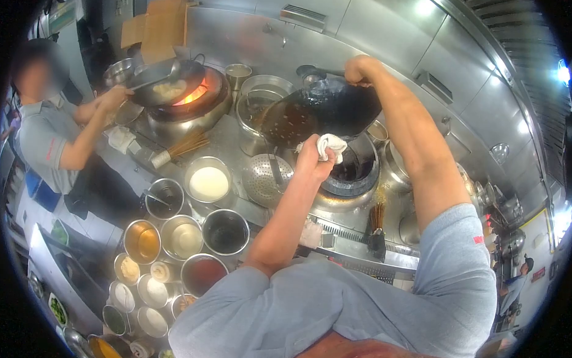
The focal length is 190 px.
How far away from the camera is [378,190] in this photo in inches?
38.05

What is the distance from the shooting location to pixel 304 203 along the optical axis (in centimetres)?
38.1

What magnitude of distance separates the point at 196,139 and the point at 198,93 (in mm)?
397

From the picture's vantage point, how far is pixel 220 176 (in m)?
0.748

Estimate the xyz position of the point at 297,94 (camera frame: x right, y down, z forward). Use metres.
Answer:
(0.050, -0.368, 0.769)

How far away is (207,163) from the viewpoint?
2.150ft

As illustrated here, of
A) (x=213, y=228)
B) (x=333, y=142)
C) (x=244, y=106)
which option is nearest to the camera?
(x=333, y=142)

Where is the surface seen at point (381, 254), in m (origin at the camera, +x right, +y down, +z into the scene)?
(0.413, 0.341, 0.710)

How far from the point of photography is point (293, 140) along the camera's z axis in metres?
0.626

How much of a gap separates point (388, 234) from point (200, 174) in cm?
97.6

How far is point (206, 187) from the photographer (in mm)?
689

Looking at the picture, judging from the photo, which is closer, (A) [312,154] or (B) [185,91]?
(A) [312,154]

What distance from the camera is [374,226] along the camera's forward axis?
32.20 inches

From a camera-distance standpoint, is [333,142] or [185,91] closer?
[333,142]

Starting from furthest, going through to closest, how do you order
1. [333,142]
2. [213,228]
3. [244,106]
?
[244,106], [213,228], [333,142]

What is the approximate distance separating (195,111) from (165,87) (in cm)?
23.3

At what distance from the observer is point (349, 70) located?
0.339m

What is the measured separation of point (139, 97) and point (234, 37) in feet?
2.272

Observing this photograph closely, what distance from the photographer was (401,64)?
0.802 m

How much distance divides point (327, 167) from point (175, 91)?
2.841 feet

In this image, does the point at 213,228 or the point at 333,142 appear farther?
the point at 213,228

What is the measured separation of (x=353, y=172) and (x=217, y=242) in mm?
769

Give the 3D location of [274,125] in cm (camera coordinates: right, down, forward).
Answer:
(-4.1, -18.7, 64.3)
